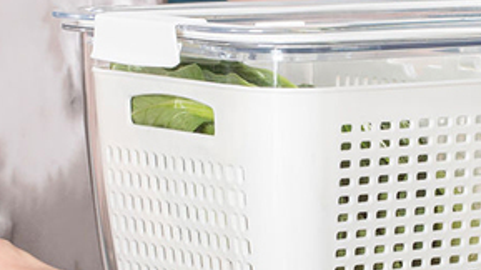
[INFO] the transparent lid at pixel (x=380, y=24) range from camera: 79.8 cm.
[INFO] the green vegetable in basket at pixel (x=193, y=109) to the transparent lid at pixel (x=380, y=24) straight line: 8.4 cm.
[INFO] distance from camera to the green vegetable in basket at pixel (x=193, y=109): 81.7 cm.
